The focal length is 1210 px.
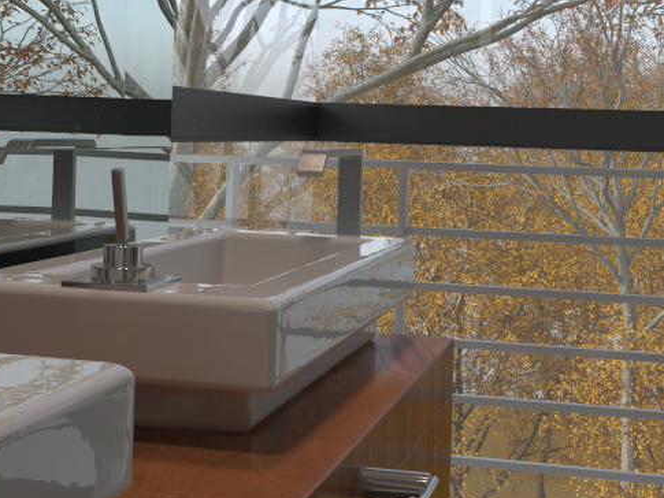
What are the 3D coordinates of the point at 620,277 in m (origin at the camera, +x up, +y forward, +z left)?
(-0.80, 35.73, -8.45)

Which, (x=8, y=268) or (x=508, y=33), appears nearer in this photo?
(x=8, y=268)

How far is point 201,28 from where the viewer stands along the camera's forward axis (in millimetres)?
12262

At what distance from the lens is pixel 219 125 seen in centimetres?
222

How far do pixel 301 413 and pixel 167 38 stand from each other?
2.58 ft

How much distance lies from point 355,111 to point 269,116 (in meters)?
0.40

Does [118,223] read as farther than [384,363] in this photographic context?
No

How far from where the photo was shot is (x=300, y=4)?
15.2m

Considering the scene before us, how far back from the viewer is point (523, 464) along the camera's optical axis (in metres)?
6.71

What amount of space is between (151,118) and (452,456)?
5.48 metres

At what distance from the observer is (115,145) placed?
1.69m

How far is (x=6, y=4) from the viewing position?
4.51ft

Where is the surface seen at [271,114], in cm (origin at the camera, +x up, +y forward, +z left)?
(28, 253, 13)

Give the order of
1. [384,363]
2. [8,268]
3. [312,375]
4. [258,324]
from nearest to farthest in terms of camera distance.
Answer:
[258,324] → [8,268] → [312,375] → [384,363]

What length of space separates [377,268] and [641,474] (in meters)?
5.28

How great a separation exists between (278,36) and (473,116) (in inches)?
71.3

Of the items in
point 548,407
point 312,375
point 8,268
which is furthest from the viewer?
point 548,407

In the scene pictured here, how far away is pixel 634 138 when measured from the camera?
2.71 m

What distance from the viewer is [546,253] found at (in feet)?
174

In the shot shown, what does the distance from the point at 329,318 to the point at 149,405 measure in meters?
0.22

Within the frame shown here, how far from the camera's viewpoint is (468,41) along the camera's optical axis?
14.6 m

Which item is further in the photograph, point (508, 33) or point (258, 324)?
point (508, 33)

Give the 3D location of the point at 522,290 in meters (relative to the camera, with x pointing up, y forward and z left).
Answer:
(-0.24, 7.17, -1.11)
